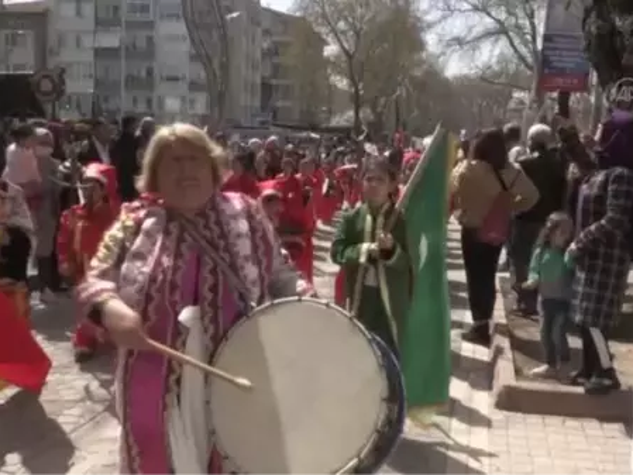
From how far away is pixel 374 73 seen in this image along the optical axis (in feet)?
231

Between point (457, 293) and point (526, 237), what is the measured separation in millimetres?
2309

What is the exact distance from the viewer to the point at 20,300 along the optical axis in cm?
712

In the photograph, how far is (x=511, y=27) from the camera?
54.0 metres

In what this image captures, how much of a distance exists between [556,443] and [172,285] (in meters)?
3.42

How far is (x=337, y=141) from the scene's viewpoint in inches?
1970

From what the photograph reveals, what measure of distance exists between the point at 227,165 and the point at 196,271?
412mm

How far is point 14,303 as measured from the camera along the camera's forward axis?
7064 mm

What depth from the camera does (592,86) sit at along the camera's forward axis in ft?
81.0

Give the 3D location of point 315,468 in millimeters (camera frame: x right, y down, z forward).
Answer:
(-4, 720, 3527)

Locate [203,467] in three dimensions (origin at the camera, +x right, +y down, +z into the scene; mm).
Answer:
(-357, 728, 3590)

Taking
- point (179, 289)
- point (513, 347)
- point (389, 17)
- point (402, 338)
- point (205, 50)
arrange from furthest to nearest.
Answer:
point (389, 17) > point (205, 50) > point (513, 347) > point (402, 338) > point (179, 289)

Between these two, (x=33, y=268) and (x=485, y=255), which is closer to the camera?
(x=485, y=255)

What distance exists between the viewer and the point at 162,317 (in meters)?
3.56

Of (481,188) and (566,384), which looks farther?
(481,188)

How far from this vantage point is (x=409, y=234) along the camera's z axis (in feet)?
20.4

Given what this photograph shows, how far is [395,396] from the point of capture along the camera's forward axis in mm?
3573

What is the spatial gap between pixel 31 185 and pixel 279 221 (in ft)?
8.71

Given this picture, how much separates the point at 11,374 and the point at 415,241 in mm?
2301

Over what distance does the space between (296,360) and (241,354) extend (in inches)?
6.8

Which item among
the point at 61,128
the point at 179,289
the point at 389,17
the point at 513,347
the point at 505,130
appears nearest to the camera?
the point at 179,289

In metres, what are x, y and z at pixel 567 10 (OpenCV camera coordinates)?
(3.60, -3.26, 16.23)
